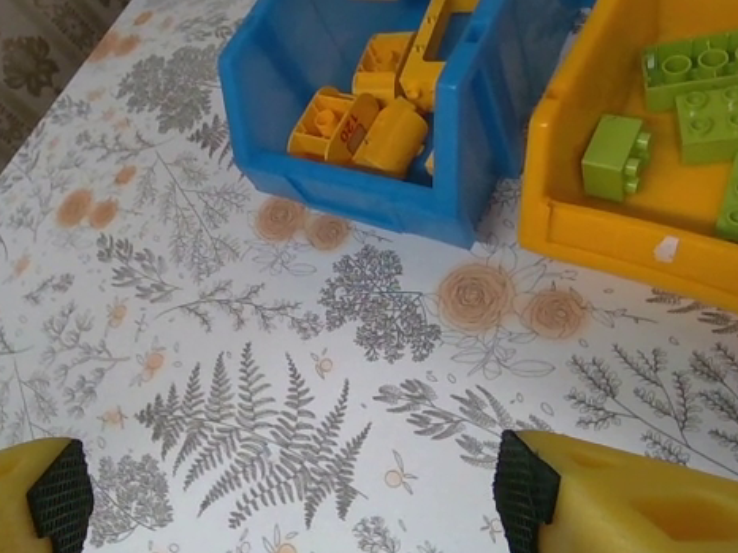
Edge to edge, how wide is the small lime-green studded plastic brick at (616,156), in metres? about 0.03 m
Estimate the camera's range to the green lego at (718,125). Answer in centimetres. about 30 cm
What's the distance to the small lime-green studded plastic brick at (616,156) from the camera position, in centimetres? about 30 cm
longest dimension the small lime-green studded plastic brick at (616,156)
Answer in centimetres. about 4 cm
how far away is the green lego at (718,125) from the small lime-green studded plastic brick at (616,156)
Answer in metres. about 0.05 m
